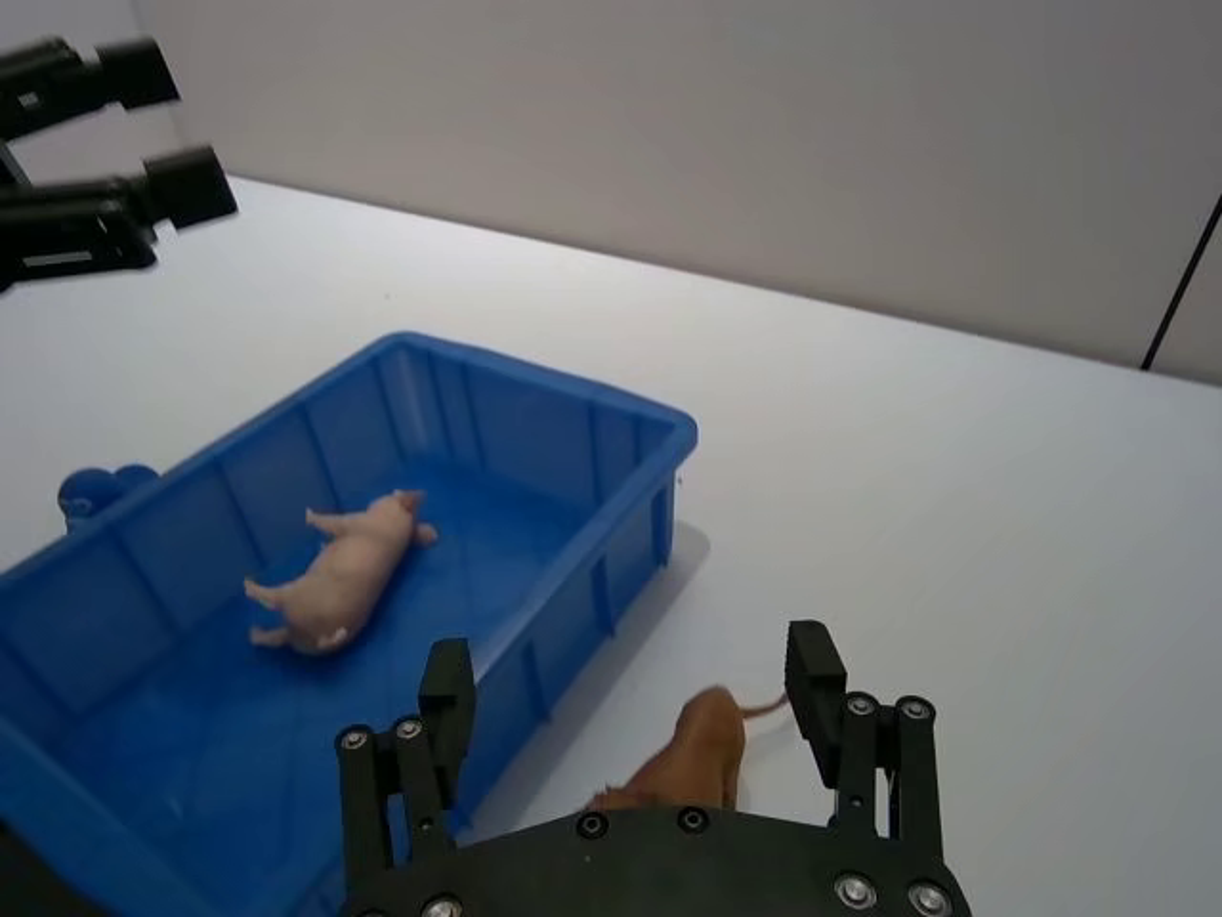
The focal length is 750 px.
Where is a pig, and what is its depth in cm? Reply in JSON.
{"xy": [329, 602], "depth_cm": 30.0}
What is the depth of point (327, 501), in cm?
37.0
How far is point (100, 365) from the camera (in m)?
0.523
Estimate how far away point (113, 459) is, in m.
0.436
